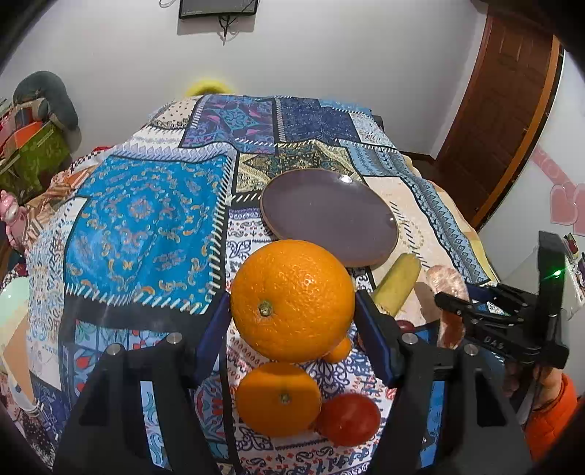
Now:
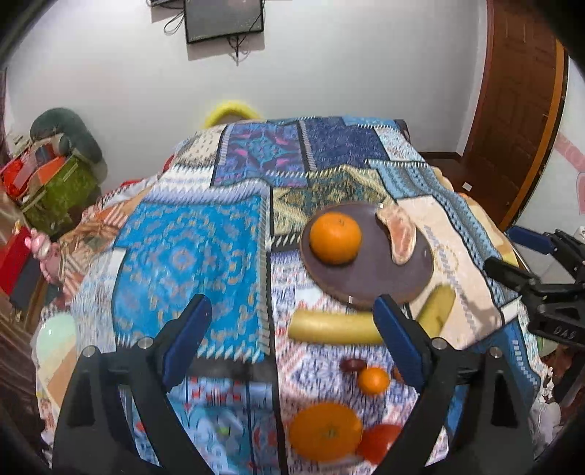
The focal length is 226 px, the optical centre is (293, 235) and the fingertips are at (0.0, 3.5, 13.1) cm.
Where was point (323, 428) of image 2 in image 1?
[276, 397]
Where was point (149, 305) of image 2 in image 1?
[102, 251]
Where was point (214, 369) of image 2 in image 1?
[158, 321]
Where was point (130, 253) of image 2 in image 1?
[91, 200]
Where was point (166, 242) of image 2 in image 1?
[127, 191]
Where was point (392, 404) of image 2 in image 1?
[354, 375]
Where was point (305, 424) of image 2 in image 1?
[255, 392]
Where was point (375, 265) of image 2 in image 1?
[337, 227]
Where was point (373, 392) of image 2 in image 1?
[333, 360]
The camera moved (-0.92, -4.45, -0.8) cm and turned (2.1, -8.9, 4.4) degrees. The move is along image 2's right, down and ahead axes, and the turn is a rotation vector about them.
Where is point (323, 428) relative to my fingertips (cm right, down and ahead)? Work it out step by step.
Match in image 1: (276, 397)
Lens distortion: too large to triangulate
Estimated depth ≈ 12.9 cm
Right of the camera ≈ 2.4 cm
Down from the camera ≈ 15.3 cm
From the fingertips = (right, down, depth) - fingertips = (2.4, 15.3, 12.9) - (0.0, 3.5, 13.1) = (2.4, 11.8, -0.2) cm
Is that point where the fingertips would close? no
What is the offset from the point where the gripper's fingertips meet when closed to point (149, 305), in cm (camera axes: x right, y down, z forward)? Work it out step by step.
Match in image 1: (102, 251)
Lens distortion: too large to triangulate
Estimated depth ≈ 23.0 cm
Right of the camera ≈ -17.9 cm
Down from the camera ≈ 8.7 cm
From the fingertips = (right, down, depth) - fingertips = (-17.9, 8.7, 23.0) - (0.0, 3.5, 13.1) = (-17.9, 5.2, 9.9) cm
Is that point where the fingertips would close? no
